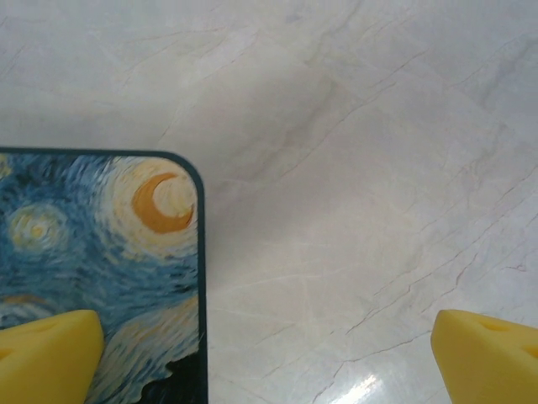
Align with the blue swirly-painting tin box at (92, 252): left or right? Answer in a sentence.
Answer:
In the photo, the blue swirly-painting tin box at (92, 252) is found to the left of the gripper.
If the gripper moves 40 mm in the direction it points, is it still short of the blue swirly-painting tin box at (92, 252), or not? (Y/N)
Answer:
N
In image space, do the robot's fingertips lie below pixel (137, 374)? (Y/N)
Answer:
N.
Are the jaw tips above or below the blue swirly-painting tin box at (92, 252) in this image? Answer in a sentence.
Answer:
The jaw tips appear below the blue swirly-painting tin box at (92, 252) in the image.
